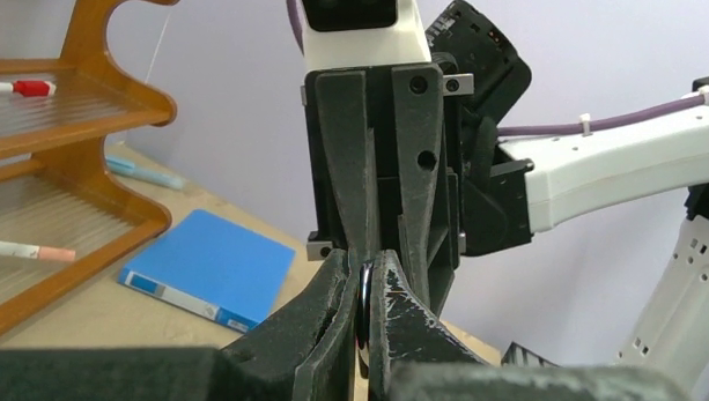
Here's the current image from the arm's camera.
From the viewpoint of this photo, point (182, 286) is 20.9 inches away.
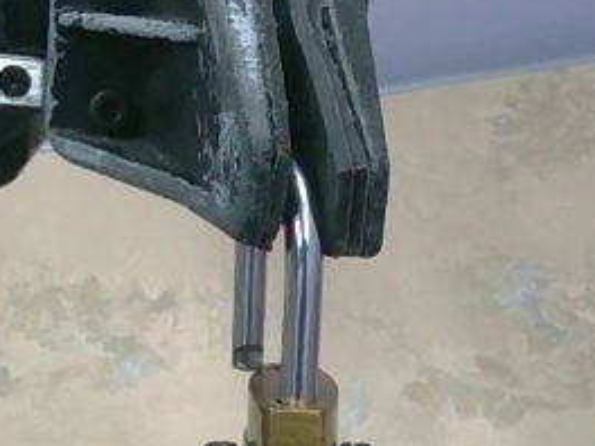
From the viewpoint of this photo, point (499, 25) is 29.2 inches away.
